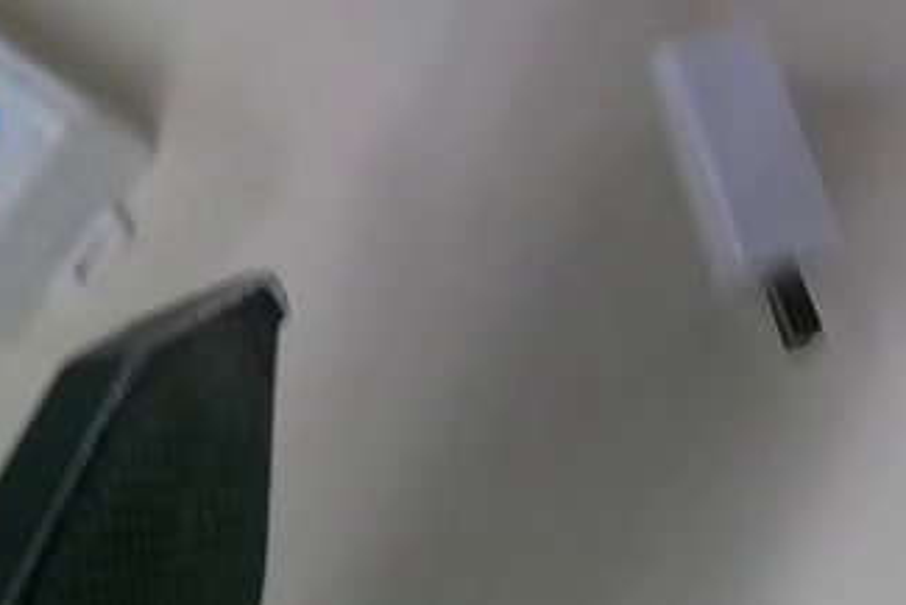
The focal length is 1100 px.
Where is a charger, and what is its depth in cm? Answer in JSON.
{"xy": [742, 179], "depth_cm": 22.3}
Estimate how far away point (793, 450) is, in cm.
20.8
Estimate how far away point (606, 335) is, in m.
0.216
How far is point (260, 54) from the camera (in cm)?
23.6
